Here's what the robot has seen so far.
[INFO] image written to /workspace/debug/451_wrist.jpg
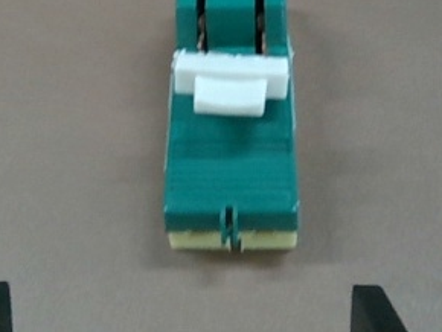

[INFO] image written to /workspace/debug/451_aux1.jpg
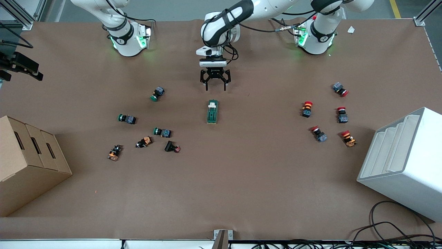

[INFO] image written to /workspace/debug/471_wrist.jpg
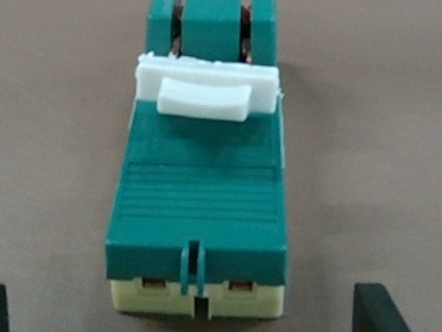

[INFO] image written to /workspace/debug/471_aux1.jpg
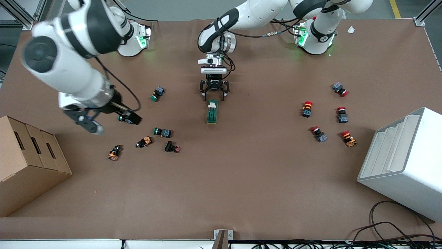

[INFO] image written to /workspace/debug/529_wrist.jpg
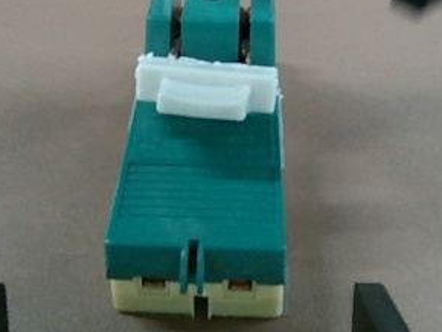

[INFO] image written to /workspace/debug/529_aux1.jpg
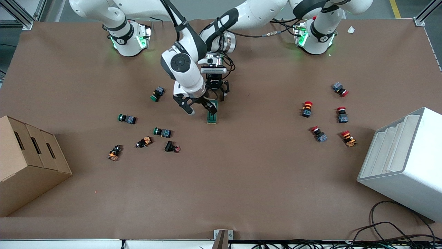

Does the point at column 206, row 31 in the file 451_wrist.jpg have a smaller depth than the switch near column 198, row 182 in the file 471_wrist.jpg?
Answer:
No.
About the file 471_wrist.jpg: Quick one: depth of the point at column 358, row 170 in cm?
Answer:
19.8 centimetres.
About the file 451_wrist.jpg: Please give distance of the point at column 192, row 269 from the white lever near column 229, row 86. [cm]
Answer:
6.5 centimetres.
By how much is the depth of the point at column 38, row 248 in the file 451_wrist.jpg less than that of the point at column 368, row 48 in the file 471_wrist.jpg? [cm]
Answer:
3.6 centimetres.
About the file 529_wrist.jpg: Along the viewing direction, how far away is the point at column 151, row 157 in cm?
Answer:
15.9 centimetres.
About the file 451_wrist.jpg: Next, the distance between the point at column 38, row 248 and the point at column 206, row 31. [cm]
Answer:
10.0 centimetres.
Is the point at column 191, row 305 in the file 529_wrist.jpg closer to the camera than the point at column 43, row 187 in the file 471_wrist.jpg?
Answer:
Yes.
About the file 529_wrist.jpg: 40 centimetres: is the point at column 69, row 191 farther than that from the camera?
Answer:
No.
